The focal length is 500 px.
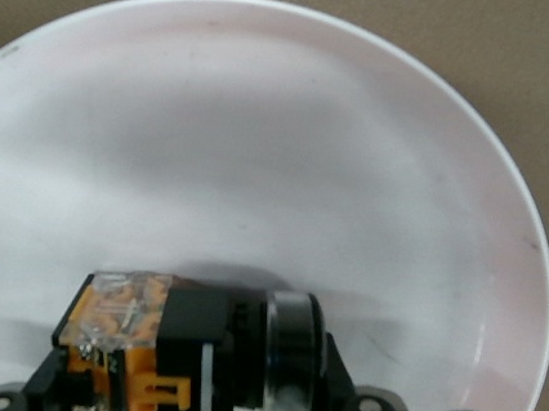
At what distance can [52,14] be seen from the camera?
0.124 meters

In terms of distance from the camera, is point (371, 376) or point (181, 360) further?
point (371, 376)

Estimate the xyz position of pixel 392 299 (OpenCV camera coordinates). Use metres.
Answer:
(0.035, 0.028, 0.154)

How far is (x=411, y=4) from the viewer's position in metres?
0.129

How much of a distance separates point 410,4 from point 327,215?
6.1 centimetres

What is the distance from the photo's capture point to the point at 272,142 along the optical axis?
0.444 feet

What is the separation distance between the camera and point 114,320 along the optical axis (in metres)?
0.124

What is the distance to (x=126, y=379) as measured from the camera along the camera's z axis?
118 millimetres

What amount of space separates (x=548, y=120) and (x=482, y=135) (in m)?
0.032

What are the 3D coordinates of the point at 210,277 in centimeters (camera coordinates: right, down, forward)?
(-1.9, 2.1, 15.0)

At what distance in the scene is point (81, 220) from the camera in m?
0.141

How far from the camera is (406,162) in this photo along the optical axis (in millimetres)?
137

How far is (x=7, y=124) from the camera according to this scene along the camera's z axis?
12.5cm

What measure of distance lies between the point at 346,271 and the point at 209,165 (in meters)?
0.051

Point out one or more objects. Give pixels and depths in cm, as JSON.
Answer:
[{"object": "orange switch", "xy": [168, 352], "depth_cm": 11.8}]

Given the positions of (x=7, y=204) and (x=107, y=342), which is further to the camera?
(x=7, y=204)

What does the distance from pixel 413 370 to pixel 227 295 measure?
0.218 feet
